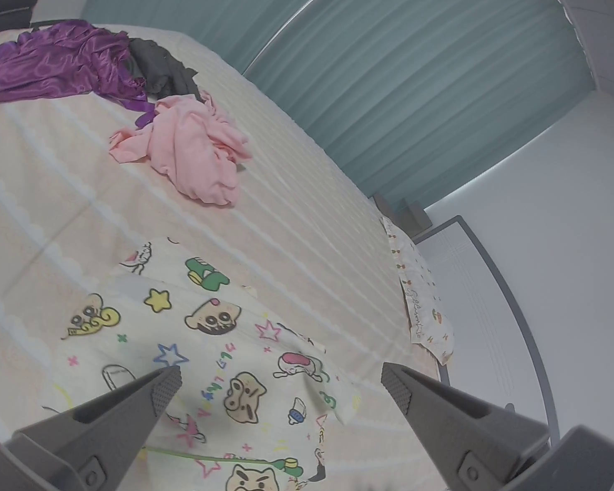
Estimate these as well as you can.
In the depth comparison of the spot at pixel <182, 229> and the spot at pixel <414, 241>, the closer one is the spot at pixel <182, 229>.
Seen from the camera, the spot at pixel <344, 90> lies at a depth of 122.1 centimetres.
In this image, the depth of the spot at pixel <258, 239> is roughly 35.8 centimetres.
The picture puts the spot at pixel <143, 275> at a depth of 16.4 centimetres.
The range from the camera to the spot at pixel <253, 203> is 40.5 centimetres.
